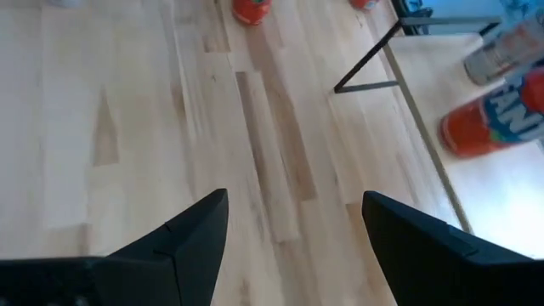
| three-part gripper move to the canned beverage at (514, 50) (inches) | 11.4 to the right; 2.2 up; 10.7 forward |
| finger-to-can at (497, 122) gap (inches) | 10.8 |
